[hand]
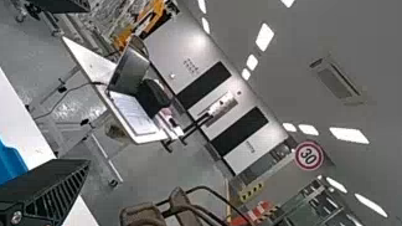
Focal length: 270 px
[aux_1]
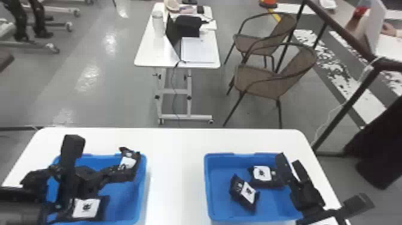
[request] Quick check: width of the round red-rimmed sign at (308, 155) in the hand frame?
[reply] 0.47 metres
